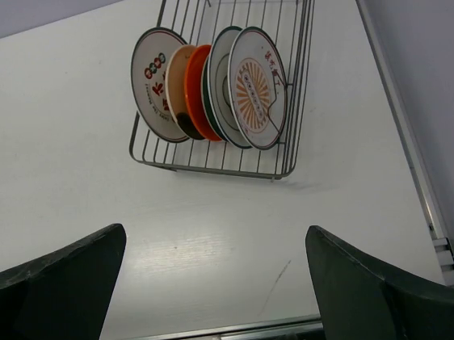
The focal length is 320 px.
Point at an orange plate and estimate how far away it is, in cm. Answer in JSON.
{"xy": [196, 62], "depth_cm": 45.7}
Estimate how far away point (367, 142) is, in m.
0.518
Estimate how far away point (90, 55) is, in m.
0.670
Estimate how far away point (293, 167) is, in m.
0.522
